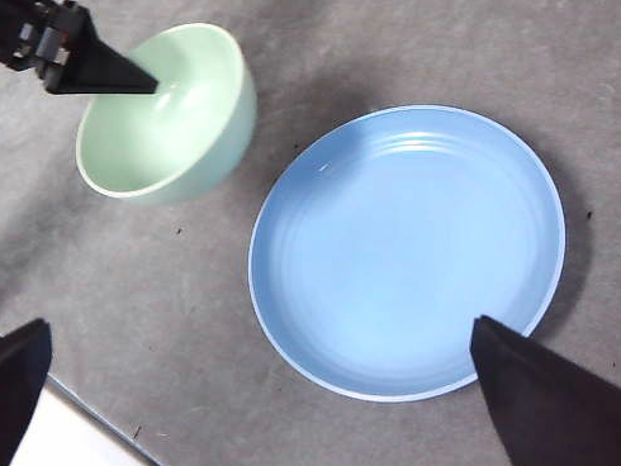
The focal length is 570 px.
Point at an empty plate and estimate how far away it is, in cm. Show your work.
Position in the image: (409, 252)
Opposite edges: (282, 354), (530, 148)
Apparent size = sqrt((530 - 282)^2 + (354 - 148)^2) = 322 px
True size: about 19.5 cm
Depth = focal length * true size / apparent size = 570 * 19.5 / 322 = 34.5 cm
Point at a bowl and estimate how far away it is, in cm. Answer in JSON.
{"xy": [169, 118], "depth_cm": 43.9}
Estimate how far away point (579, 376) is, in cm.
9.3
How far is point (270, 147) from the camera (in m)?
0.47
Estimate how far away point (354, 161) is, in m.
0.42
